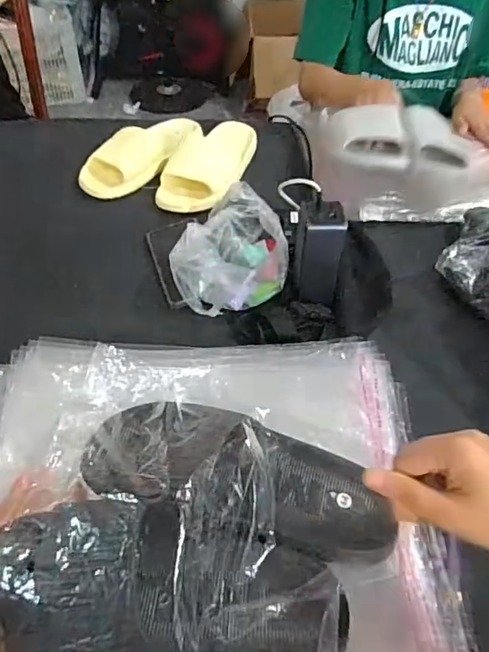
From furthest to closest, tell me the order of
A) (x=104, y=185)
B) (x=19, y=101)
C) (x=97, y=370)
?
(x=19, y=101) > (x=104, y=185) > (x=97, y=370)

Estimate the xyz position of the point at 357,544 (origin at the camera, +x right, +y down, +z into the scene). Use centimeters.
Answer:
(9.3, 18.1, 40.4)

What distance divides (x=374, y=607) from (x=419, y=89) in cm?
104.6

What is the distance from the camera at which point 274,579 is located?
14.37 inches

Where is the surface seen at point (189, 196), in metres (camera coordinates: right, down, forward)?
(-0.086, -0.204, 0.770)

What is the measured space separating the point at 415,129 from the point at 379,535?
0.624 meters

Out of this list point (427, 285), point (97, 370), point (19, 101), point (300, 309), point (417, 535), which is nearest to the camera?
point (417, 535)

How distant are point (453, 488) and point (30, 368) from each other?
1.353 feet

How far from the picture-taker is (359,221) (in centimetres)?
74.2

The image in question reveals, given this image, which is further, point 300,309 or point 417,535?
point 300,309

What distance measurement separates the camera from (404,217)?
74.2 centimetres

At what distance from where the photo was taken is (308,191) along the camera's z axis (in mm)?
559

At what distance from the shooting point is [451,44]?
1.022 meters

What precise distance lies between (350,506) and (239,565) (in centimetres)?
11.5

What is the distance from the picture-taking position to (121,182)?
79.7cm

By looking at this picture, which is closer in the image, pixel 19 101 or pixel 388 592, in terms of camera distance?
pixel 388 592

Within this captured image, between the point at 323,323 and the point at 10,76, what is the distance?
1270 mm

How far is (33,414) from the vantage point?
49.0 centimetres

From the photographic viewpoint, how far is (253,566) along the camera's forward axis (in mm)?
356

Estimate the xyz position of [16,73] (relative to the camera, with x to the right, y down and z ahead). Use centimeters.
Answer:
(-63.8, -70.6, 136.3)

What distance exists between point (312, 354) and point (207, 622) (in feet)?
0.880

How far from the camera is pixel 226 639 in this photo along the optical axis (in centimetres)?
33.2

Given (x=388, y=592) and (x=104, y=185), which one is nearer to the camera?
(x=388, y=592)
